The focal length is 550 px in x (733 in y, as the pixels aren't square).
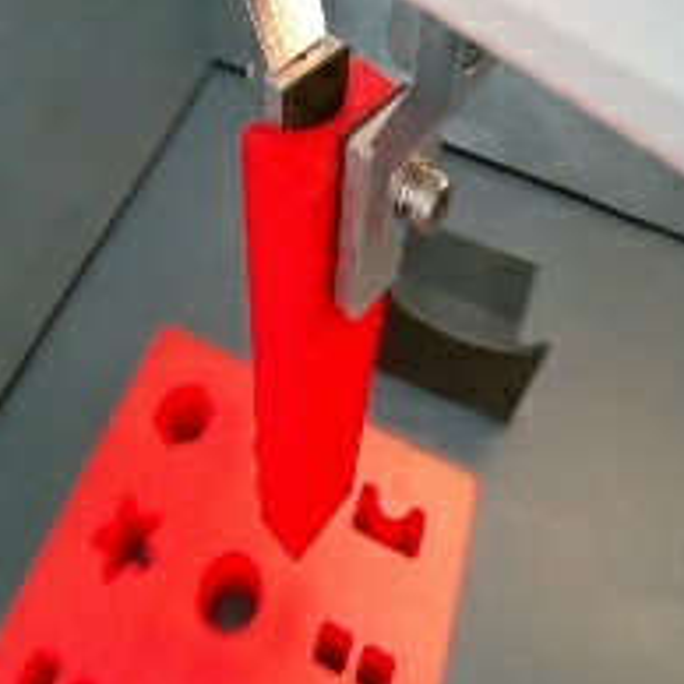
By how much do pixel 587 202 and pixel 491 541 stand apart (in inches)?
12.24

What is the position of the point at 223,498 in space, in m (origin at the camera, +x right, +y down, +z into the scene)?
(-0.072, 0.072, 0.331)

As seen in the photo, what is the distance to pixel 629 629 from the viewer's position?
1.239 ft

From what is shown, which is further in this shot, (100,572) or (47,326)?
(47,326)

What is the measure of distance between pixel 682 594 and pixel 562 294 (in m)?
0.205

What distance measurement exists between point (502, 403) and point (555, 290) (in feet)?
0.431

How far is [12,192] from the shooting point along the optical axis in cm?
37.7

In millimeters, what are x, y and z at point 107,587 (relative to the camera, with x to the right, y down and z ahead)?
(-132, 104, 297)

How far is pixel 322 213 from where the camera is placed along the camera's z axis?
0.404 ft

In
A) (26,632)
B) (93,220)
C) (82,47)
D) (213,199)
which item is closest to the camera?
(26,632)

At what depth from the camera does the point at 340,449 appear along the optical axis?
0.208 meters

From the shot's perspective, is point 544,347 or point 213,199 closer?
point 544,347

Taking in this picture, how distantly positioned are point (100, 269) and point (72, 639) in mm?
254

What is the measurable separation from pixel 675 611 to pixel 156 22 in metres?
0.554

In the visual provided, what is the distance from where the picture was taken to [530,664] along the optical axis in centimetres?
35.8

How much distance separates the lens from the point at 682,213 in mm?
560

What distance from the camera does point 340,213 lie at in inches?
5.01

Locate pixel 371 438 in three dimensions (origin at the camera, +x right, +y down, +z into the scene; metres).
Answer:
(0.019, 0.048, 0.363)

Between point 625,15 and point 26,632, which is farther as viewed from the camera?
point 26,632

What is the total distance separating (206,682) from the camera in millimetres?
283

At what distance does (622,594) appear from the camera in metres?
0.388

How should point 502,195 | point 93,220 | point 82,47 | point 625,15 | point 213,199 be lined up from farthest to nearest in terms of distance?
point 502,195, point 213,199, point 93,220, point 82,47, point 625,15

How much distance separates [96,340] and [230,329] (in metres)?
0.108
